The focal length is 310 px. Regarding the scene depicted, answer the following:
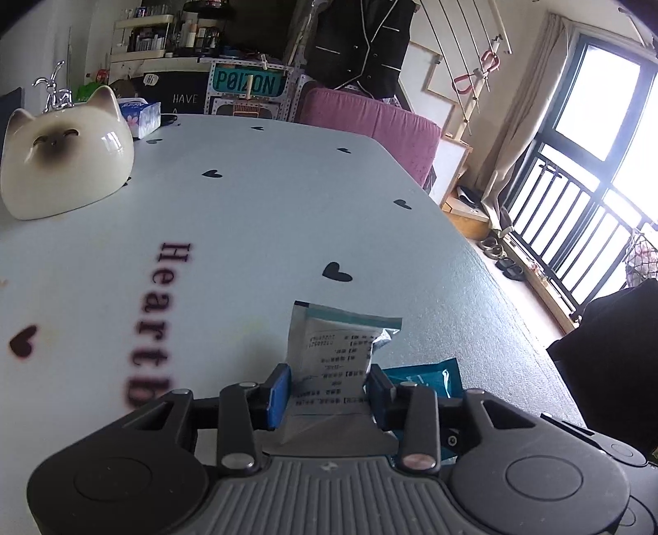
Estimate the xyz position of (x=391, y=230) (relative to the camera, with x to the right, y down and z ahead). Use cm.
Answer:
(7.2, -7.9, 33.9)

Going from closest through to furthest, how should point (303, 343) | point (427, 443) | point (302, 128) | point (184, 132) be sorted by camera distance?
point (427, 443) < point (303, 343) < point (184, 132) < point (302, 128)

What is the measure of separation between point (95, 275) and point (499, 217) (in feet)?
8.78

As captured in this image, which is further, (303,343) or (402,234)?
(402,234)

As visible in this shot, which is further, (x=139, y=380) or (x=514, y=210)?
(x=514, y=210)

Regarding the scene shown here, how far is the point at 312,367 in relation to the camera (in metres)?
0.14

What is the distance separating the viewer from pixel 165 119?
447 millimetres

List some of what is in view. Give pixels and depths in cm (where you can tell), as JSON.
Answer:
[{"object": "cat-shaped ceramic dome", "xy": [62, 165]}, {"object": "tissue box", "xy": [142, 115], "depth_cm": 35.8}, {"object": "pale table", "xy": [267, 214], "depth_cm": 29.6}]

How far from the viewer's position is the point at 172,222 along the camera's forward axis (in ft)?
0.82

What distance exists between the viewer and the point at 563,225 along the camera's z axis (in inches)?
70.11

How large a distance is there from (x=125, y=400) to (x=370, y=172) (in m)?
0.46

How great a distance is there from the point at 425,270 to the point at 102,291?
0.29m

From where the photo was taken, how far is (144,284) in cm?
19.2

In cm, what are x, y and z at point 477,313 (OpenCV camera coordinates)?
(14.4, 1.2, 27.1)

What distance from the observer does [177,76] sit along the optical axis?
1.09 metres

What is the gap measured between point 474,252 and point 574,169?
227.4 centimetres

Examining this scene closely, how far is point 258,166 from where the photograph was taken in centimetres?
38.0

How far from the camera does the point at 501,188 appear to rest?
6.995 feet
